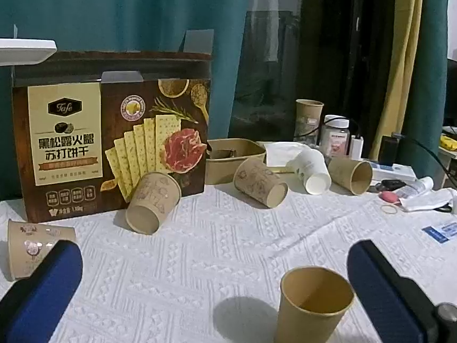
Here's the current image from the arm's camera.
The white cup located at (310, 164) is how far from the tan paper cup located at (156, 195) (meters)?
0.337m
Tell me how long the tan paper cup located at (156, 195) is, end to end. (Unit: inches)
4.0in
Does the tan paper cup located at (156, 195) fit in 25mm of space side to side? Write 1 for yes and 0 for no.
0
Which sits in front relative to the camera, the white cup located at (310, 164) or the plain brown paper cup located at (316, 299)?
The plain brown paper cup
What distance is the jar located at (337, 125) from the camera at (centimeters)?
79.7cm
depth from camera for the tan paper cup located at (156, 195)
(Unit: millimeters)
483mm
